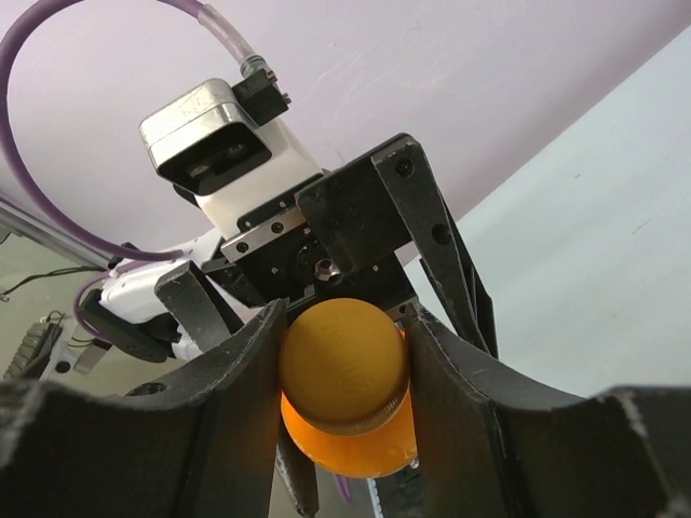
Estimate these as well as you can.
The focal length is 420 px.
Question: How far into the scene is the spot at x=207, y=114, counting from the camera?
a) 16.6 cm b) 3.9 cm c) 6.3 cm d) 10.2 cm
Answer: a

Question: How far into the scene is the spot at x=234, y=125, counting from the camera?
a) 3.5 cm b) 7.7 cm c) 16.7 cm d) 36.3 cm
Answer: c

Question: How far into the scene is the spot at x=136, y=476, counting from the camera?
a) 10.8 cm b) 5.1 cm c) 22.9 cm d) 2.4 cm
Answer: b

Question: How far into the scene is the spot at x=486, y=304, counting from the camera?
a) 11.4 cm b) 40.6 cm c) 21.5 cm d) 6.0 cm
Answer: c

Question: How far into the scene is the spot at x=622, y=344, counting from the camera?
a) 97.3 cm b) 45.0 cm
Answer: b

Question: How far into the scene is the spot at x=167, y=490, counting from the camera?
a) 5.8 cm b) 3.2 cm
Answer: a

